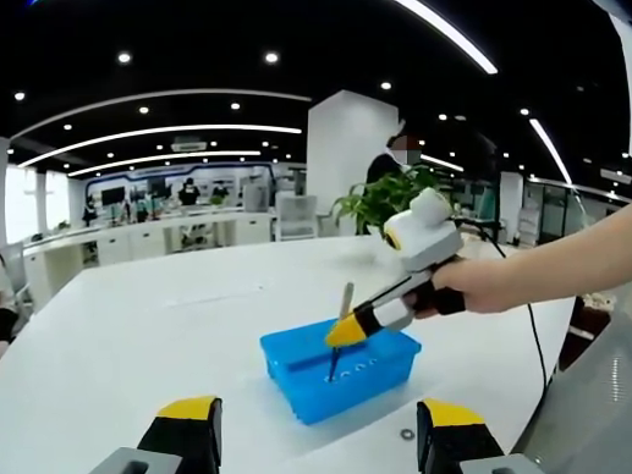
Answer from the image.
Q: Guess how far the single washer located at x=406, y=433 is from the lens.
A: roughly 19.2 centimeters
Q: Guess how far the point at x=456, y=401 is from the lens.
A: roughly 22.7 centimeters
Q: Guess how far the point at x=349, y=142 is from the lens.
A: roughly 314.6 centimeters
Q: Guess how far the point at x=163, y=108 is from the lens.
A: roughly 335.3 centimeters
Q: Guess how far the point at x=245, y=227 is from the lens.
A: roughly 279.2 centimeters
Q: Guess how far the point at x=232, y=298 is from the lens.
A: roughly 54.4 centimeters
